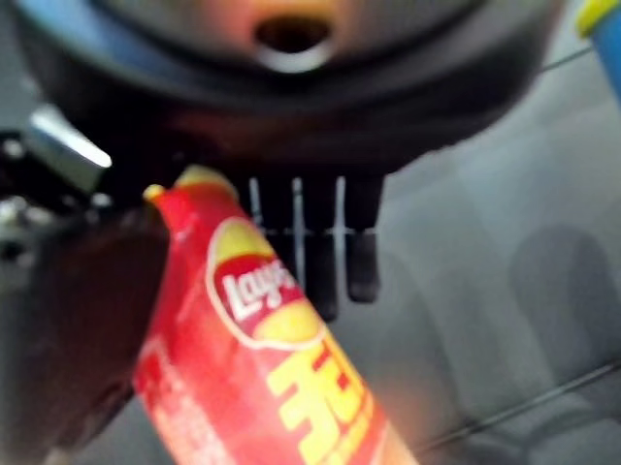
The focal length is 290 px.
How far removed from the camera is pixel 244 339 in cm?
7.2

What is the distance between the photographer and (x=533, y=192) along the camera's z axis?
8.20 inches

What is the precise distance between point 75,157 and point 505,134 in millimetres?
250

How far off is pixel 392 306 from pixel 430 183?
9.4 cm

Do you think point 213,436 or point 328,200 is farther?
point 328,200

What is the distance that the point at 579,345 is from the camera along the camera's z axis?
20.1 cm

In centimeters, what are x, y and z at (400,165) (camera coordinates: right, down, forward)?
(2.2, -1.9, 7.2)

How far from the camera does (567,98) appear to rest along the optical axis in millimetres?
209

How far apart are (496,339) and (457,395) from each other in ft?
0.159

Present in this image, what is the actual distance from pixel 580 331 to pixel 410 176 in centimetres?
15.9

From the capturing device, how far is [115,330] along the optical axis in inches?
2.54

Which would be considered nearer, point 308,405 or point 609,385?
point 308,405

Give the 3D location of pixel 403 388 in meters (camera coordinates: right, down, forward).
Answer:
(0.067, 0.105, 0.210)

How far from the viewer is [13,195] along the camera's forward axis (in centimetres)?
5.7

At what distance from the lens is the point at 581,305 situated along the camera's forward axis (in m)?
0.203

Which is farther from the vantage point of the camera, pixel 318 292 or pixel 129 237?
pixel 318 292

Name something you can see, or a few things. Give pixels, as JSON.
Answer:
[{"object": "red can", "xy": [261, 368]}]

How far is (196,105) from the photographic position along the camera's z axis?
0.159 ft
